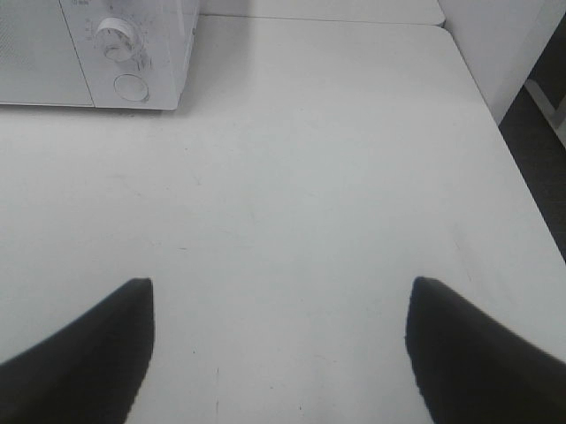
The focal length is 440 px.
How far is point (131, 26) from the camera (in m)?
0.427
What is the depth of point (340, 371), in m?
0.343
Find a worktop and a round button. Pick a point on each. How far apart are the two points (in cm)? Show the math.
Worktop: at (310, 177), depth ≈ 47.3 cm
Round button: at (130, 86), depth ≈ 48.1 cm
Gap across the image ≈ 21.8 cm
Depth gap = 48.1 - 47.3 = 0.8 cm
Straight-line distance = √(gap across the image² + depth gap²) = √(21.8² + 0.8²) = 21.8 cm
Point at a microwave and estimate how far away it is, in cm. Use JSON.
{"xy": [97, 52], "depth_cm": 44.9}
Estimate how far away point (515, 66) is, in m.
0.535
